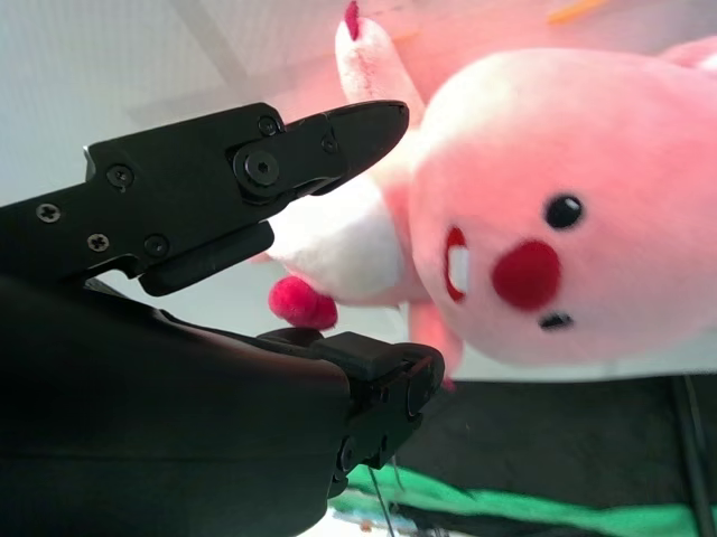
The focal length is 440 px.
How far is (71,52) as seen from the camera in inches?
7.61

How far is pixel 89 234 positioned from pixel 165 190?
13mm

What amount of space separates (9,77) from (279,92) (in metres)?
0.132

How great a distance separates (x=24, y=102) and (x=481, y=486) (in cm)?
89.5

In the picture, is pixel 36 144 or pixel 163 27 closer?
pixel 163 27

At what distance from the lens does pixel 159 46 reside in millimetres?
186

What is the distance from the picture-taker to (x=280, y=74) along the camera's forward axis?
19.3cm

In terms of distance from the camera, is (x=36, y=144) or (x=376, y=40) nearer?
(x=376, y=40)

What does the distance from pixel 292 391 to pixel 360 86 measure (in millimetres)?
129

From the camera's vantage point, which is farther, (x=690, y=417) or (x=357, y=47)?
(x=690, y=417)

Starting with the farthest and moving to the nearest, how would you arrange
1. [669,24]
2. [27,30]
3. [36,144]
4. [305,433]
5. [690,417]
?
[690,417]
[36,144]
[27,30]
[669,24]
[305,433]

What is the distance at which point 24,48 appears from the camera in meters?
0.194

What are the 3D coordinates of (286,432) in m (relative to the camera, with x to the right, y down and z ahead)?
(-0.013, 0.028, 0.076)

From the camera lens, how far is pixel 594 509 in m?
0.707

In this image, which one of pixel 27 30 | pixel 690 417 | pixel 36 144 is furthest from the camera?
pixel 690 417

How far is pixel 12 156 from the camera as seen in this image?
25.8cm

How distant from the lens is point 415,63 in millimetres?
182

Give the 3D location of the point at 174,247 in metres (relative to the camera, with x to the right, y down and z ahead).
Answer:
(-0.030, -0.004, 0.071)

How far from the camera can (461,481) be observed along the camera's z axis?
867 mm

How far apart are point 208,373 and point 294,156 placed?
44mm

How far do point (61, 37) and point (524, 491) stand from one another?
2.965ft

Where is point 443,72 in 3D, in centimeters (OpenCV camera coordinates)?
(3.4, -8.4, 18.5)

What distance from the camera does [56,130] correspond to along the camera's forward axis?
0.236 metres
